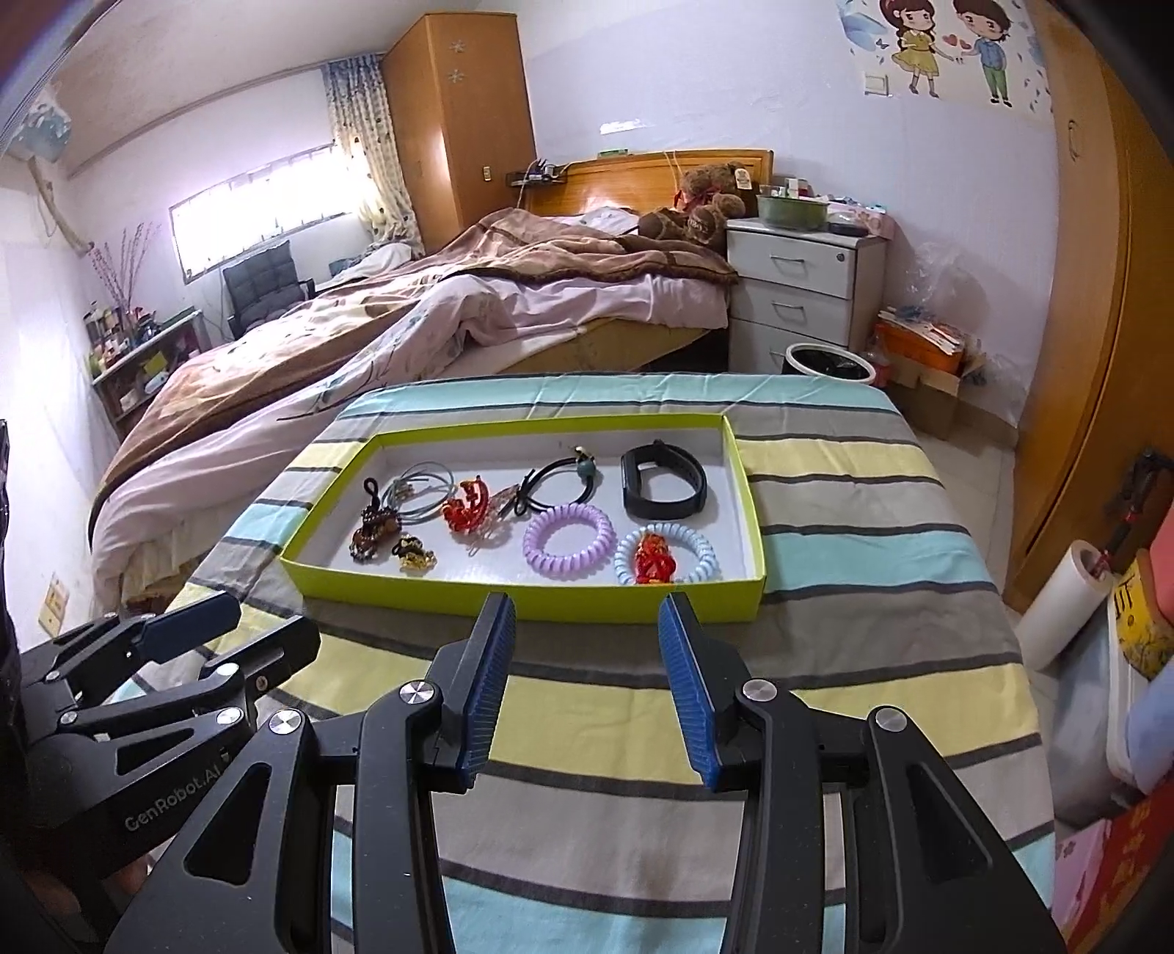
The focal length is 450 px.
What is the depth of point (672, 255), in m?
1.13
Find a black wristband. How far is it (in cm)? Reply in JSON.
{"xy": [674, 459], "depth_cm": 29.7}
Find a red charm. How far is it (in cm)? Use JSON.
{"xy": [462, 514], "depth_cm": 27.5}
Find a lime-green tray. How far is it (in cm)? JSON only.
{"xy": [499, 452], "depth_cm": 34.0}
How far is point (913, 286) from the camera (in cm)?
104.9
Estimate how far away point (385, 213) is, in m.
2.24
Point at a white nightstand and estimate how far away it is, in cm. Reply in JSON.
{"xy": [808, 286], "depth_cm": 101.2}
